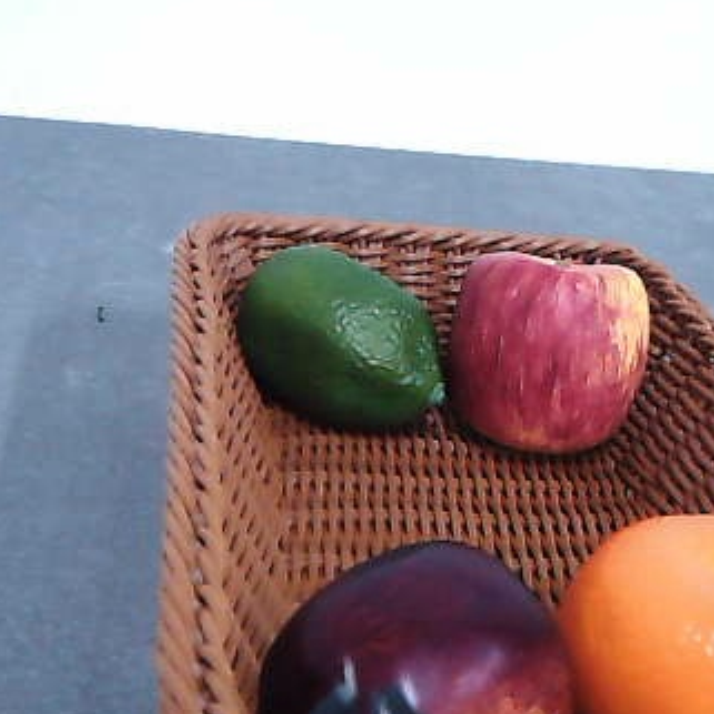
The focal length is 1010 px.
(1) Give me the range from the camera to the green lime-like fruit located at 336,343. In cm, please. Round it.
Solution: It's about 35 cm away.
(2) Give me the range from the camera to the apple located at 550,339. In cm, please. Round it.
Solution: It's about 33 cm away.
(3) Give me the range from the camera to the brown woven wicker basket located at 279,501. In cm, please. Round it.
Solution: It's about 33 cm away.
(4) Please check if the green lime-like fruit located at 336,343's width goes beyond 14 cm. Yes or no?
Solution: no
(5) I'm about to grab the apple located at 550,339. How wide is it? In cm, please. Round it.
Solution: It's about 7 cm across.
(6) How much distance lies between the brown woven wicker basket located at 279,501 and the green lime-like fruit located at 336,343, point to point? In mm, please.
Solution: I get 59 mm.
